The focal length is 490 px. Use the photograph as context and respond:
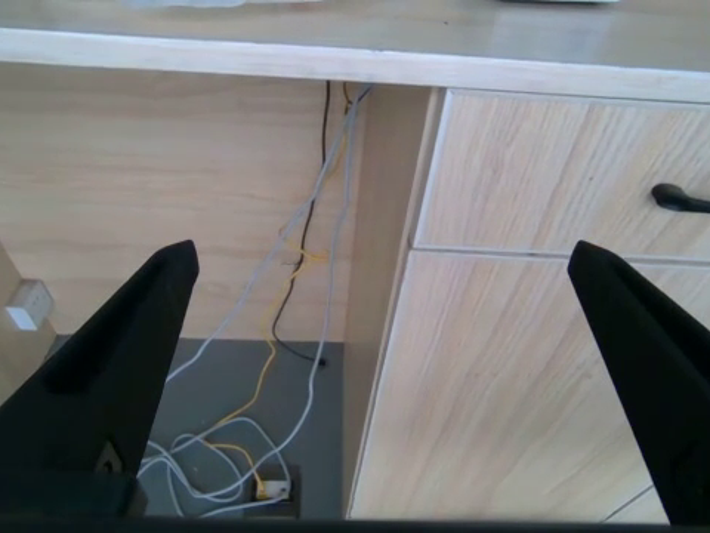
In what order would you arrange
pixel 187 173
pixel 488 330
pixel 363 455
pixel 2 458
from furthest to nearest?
1. pixel 187 173
2. pixel 363 455
3. pixel 488 330
4. pixel 2 458

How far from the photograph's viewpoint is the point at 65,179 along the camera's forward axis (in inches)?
36.53

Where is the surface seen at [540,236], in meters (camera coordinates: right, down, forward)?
(0.146, -0.023, 0.385)

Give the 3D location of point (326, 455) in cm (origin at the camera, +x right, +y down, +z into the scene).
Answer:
(-6.3, 42.6, 109.0)

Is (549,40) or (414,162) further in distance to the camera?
(414,162)

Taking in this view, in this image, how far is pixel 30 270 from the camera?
3.665ft

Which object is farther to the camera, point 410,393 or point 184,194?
point 184,194

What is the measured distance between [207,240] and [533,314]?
74.6cm

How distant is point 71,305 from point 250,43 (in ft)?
3.804

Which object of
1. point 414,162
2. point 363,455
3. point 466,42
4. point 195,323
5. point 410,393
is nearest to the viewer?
point 466,42

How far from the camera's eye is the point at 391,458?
66.6cm

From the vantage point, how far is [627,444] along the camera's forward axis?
656 mm

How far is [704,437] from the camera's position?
0.080 m

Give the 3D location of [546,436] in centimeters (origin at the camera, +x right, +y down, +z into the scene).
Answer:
(25.1, 22.3, 63.6)

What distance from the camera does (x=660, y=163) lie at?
13.17 inches

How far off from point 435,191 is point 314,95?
502mm

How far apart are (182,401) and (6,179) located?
591mm

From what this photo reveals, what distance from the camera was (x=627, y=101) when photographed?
301 millimetres

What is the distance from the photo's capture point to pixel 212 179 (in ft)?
3.004

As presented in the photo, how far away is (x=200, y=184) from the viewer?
0.923 metres

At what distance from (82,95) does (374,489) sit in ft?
2.584

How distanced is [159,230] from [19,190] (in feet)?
0.870

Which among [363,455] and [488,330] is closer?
[488,330]
